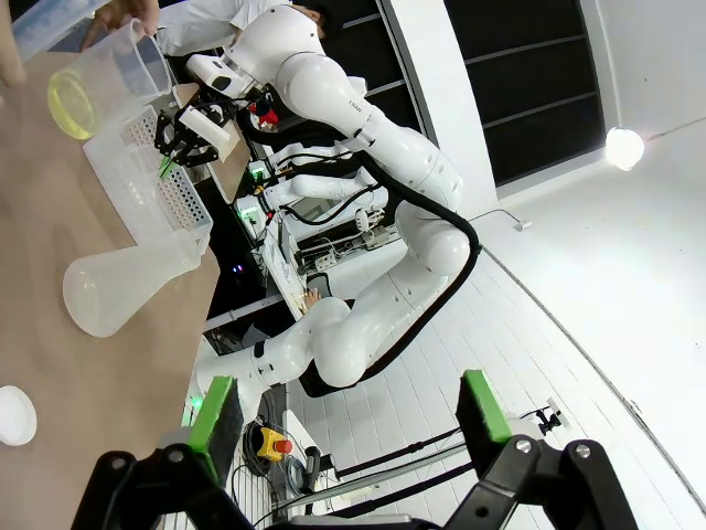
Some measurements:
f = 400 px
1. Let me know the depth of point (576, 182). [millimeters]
around 4838 mm
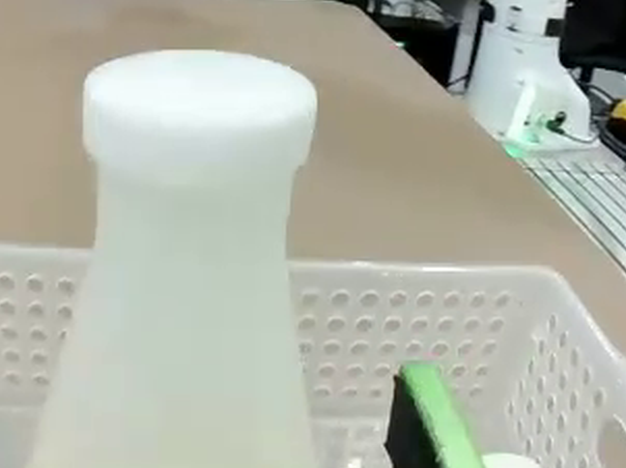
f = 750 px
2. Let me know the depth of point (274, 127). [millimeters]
around 151 mm
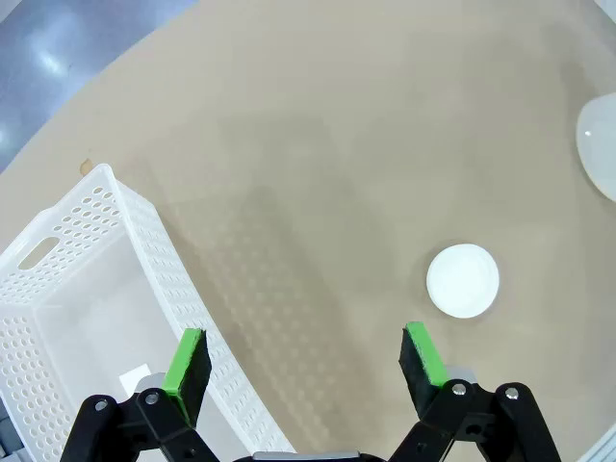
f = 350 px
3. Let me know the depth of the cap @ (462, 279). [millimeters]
around 230 mm
